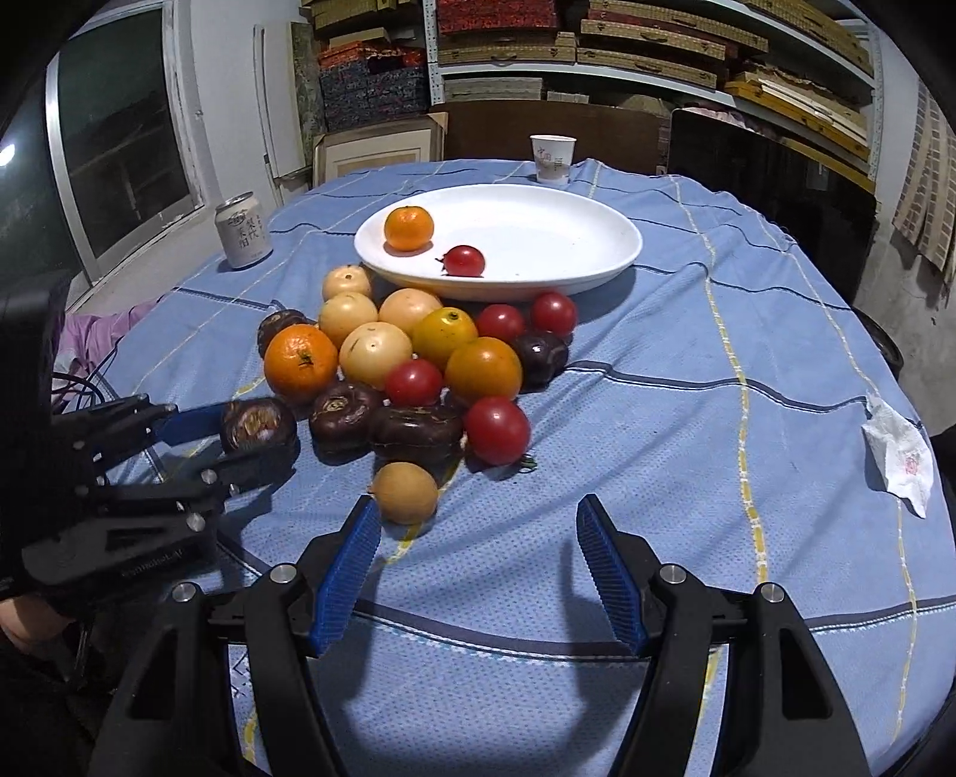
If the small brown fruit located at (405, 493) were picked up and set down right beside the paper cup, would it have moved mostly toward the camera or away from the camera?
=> Away from the camera.
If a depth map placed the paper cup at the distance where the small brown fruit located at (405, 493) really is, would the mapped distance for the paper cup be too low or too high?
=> Too low.
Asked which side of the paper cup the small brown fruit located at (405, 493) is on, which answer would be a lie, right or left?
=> Right.
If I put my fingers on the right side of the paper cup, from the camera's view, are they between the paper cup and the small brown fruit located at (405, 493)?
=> No.
